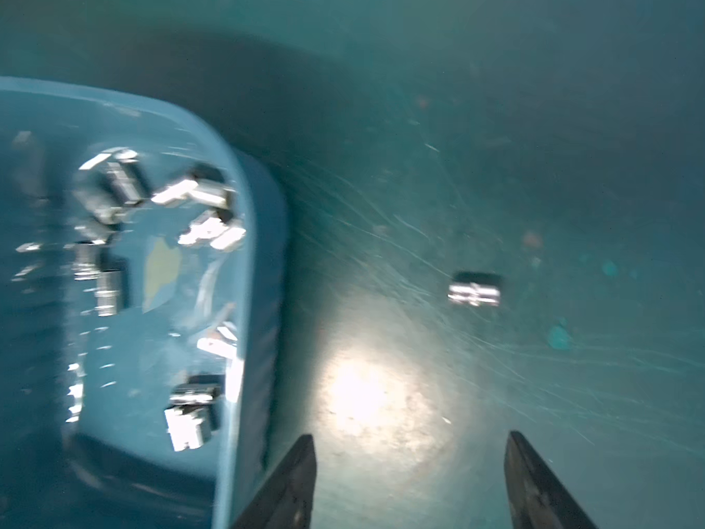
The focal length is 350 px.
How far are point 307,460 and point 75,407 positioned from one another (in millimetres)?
246

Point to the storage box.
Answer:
(264, 249)

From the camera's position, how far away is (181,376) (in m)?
0.241

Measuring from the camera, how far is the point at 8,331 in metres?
0.227

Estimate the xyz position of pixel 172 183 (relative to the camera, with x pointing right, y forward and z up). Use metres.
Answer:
(-0.106, 0.229, 0.045)

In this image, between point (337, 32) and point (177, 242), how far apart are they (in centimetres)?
15.0

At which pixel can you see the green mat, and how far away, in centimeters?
[659, 156], 16.7 centimeters

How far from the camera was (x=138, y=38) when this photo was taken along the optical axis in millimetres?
230

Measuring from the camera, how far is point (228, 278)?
0.226m

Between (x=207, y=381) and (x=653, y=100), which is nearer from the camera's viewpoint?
(x=653, y=100)

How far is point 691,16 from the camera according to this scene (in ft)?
0.519

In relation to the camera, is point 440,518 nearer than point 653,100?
No

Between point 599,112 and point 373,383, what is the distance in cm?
19.2

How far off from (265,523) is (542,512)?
5.5cm

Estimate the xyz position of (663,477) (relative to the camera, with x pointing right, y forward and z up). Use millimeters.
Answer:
(180, 178, -116)

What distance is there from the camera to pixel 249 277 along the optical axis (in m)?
0.154

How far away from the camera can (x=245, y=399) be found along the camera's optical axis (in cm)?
16.7

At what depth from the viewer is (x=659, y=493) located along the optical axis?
179 mm
